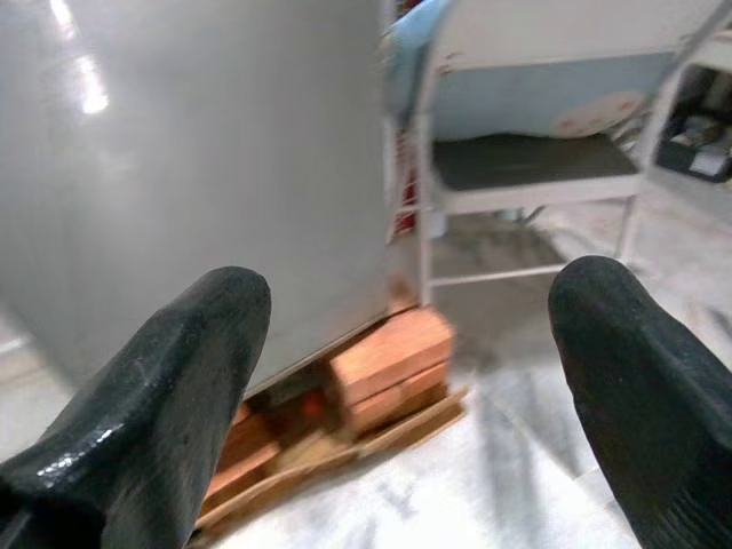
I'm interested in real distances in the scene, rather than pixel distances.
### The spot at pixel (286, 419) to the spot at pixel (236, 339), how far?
847 millimeters.

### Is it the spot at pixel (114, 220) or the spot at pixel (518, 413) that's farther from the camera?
The spot at pixel (518, 413).

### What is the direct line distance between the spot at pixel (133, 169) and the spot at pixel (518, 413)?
772 millimeters.

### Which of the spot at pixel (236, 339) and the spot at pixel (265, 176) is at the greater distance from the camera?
The spot at pixel (265, 176).

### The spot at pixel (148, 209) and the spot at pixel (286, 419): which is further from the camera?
The spot at pixel (286, 419).

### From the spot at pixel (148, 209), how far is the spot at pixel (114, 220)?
31 millimeters.

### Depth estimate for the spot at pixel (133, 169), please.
424 millimeters.

